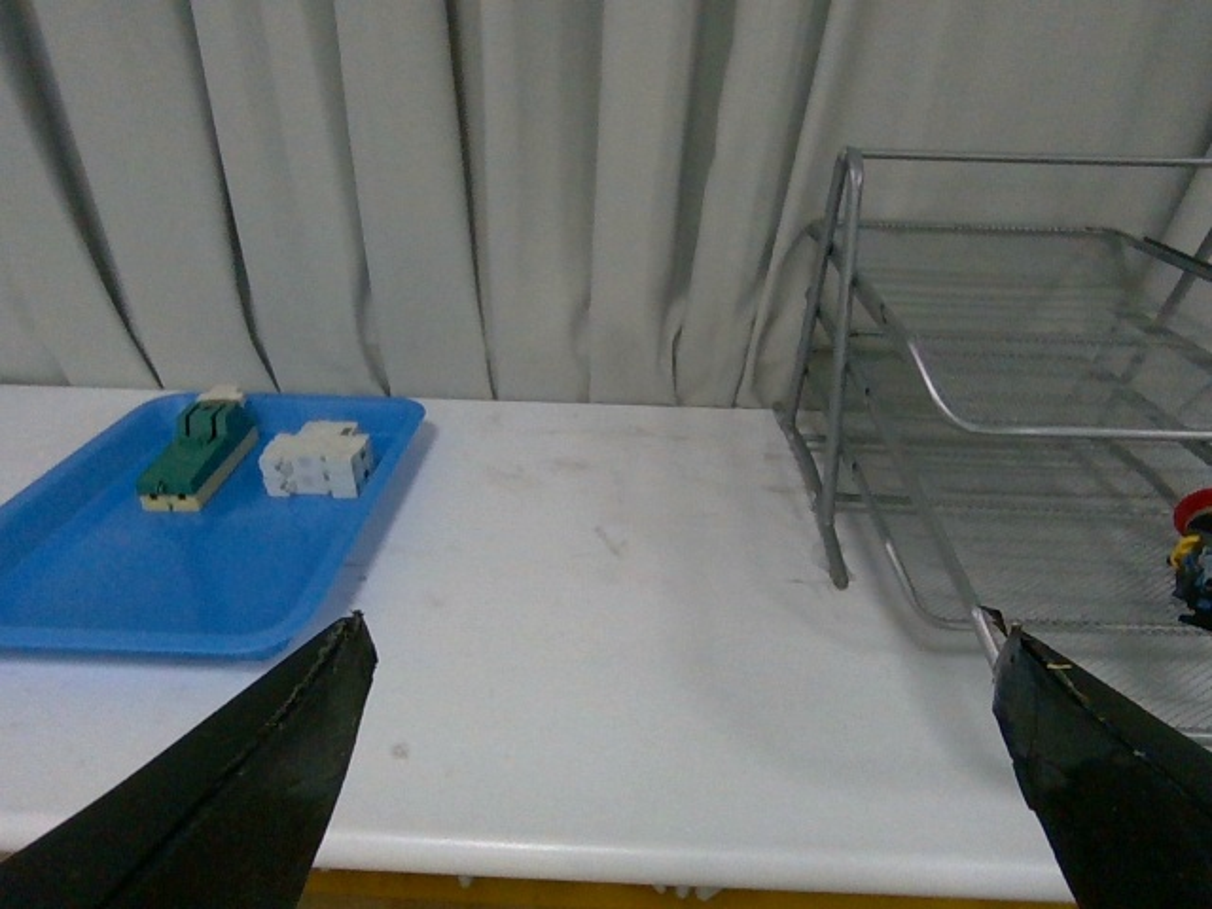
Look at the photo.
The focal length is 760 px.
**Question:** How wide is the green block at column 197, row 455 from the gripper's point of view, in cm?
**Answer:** Something like 5.4 centimeters.

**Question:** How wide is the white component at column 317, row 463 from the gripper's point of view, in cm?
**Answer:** Something like 8.3 centimeters.

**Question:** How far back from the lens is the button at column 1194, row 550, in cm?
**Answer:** The depth is 37.0 centimeters.

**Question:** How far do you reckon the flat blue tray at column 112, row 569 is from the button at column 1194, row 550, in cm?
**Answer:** Roughly 65.4 centimeters.

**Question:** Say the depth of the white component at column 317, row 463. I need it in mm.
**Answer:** Its depth is about 577 millimeters.

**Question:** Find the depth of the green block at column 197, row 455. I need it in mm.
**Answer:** The depth is 592 millimeters.

